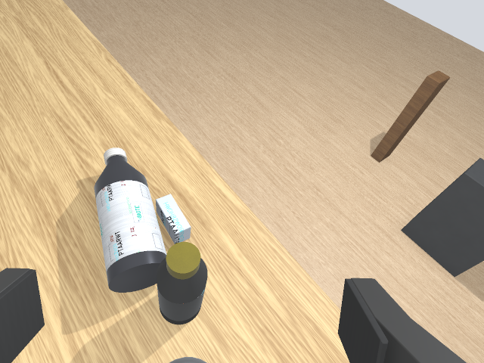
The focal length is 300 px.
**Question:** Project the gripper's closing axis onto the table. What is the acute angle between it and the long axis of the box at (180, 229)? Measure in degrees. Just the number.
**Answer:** 55

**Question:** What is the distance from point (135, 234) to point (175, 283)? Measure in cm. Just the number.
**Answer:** 9.0

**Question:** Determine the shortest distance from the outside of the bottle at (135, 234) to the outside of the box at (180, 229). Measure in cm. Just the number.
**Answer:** 0.5

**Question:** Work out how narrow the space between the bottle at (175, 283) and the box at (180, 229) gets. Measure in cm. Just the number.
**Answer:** 5.1

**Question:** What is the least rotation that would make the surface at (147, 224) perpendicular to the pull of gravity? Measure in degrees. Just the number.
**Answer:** 36

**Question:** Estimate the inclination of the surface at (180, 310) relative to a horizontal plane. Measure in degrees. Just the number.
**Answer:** 90

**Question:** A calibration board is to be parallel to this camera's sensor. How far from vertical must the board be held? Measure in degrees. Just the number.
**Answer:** 49

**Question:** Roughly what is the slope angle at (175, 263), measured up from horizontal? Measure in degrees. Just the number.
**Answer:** 0

